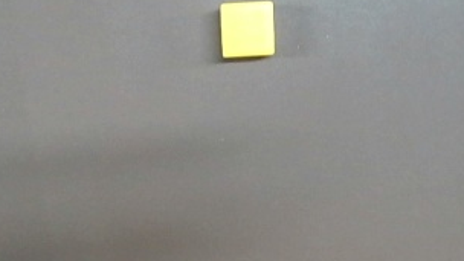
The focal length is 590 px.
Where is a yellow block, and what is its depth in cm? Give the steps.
Position in the image: (248, 22)
Endpoints: (246, 1), (249, 56)
Apparent span = sqrt((249 - 246)**2 + (56 - 1)**2) = 55 px
Physical span ~ 5.2 cm
Depth = focal length * physical span / apparent span = 590 * 5.2 / 55 = 55.8 cm
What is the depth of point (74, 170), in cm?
63.9
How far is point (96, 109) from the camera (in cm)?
62.4
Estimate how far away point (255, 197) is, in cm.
63.8
